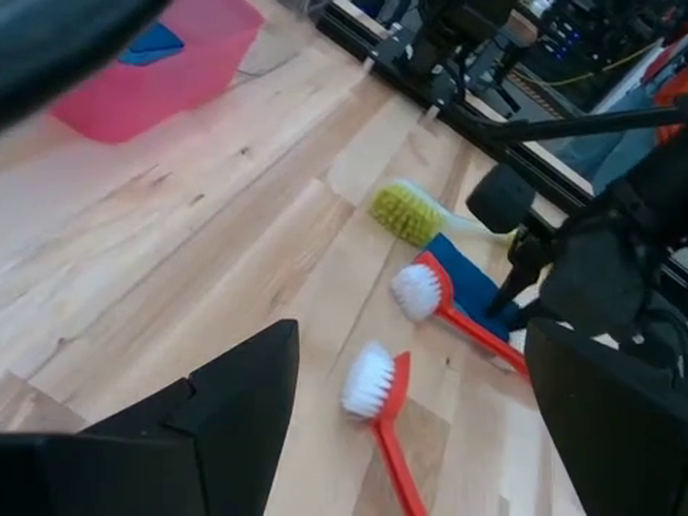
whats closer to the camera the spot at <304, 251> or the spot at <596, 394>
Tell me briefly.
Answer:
That would be the spot at <596, 394>.
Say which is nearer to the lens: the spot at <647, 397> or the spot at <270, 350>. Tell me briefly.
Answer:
It looks like the spot at <647, 397> is nearer.
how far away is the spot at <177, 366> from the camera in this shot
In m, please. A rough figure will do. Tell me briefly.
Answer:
Depth: 0.25 meters.
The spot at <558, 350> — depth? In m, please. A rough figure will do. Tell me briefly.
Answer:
Looks like 0.09 meters.
